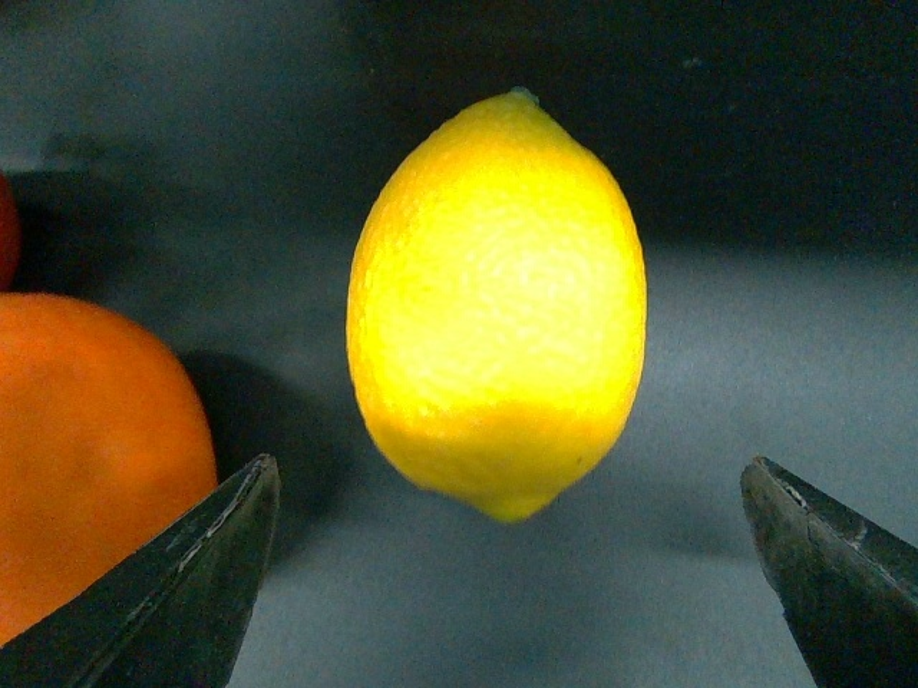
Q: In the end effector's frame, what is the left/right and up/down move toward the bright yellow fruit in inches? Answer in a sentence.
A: 0.1 in to the left and 1.2 in up should do it.
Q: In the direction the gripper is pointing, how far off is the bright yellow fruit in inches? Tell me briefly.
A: Around 0.4 in forward.
